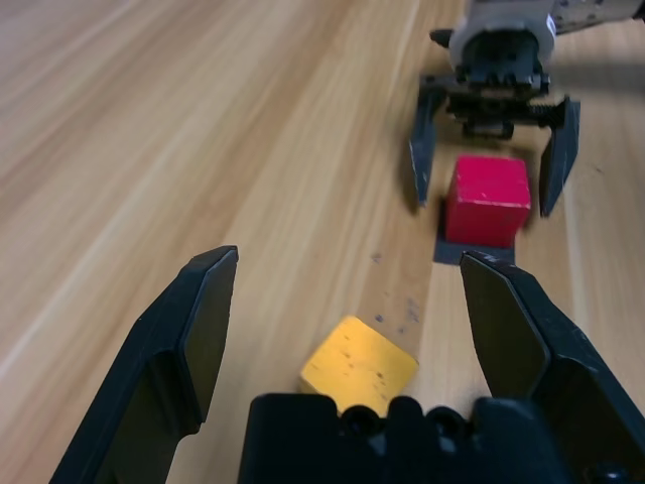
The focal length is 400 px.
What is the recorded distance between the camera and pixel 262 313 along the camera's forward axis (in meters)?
0.24

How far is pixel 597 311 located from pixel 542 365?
18.0 cm

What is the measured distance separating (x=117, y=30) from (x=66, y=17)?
0.340 feet

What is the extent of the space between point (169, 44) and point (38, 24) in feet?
0.71

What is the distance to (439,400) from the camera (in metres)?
0.20

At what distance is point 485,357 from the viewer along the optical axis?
10.5 centimetres

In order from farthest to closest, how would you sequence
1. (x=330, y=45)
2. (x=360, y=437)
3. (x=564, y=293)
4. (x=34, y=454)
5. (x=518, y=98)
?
1. (x=330, y=45)
2. (x=518, y=98)
3. (x=564, y=293)
4. (x=34, y=454)
5. (x=360, y=437)

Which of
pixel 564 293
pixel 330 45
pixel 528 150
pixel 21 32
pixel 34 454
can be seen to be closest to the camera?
pixel 34 454

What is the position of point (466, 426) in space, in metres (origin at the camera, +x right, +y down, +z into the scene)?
(0.023, 0.029, 0.063)

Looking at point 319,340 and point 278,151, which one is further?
point 278,151

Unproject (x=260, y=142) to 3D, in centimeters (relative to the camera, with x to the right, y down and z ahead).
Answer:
(-5.2, -8.6, 33.7)

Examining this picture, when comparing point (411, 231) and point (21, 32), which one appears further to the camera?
point (21, 32)

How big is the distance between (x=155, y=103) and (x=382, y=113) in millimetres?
220

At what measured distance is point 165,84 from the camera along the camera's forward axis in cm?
40.9

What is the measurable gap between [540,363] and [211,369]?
0.237 ft

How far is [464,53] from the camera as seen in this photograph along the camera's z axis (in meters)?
0.28

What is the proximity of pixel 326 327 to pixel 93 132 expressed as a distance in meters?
0.29

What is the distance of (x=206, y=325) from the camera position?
0.09 m

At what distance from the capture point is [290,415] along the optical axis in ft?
0.21

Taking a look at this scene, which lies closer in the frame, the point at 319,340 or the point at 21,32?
the point at 319,340

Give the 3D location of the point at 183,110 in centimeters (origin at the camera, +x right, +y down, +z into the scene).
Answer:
(-13.1, -12.7, 37.6)

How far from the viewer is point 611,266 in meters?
0.24

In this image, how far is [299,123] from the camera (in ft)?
1.15
